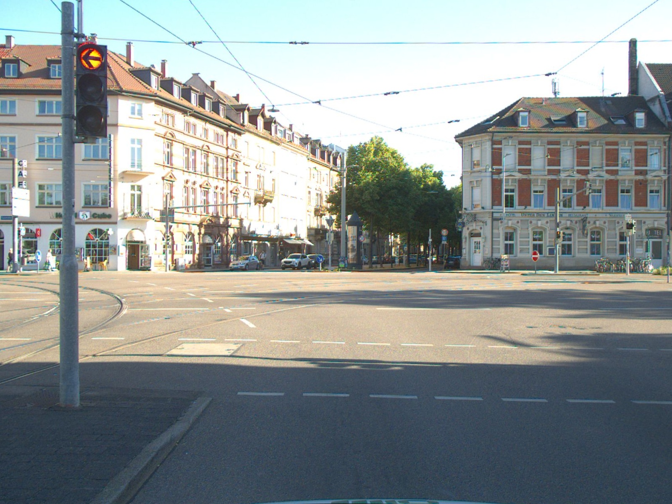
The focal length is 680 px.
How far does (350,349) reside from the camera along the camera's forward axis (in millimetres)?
10100

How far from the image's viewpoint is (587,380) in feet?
26.3

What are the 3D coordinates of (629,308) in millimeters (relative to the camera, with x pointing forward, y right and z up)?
(17207, 7504, -1388)

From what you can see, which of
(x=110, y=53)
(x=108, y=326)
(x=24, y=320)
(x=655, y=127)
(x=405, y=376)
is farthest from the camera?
(x=655, y=127)

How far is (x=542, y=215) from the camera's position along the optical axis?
5746 cm

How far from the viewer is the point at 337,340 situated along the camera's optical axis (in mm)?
10949

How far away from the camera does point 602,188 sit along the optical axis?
57822 mm

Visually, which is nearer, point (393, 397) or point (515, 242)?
point (393, 397)

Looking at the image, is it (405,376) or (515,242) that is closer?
(405,376)

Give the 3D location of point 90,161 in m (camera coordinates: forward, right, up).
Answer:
(57.53, -20.65, 7.25)

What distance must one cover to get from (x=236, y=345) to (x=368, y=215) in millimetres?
60537

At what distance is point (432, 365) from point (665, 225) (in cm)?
5583

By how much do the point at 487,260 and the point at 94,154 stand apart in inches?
1353

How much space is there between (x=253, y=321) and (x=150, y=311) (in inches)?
135

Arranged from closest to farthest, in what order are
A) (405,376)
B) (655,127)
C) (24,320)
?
(405,376) → (24,320) → (655,127)

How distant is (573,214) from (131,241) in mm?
37861

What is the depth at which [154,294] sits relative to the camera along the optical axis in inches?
849

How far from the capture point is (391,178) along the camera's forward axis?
6887cm

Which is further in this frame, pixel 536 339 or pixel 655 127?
pixel 655 127

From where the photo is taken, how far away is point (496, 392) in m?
7.32

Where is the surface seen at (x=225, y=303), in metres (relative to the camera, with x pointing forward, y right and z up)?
(18.05, -2.93, -1.28)

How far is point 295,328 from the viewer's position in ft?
41.0

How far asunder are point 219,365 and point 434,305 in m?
10.5
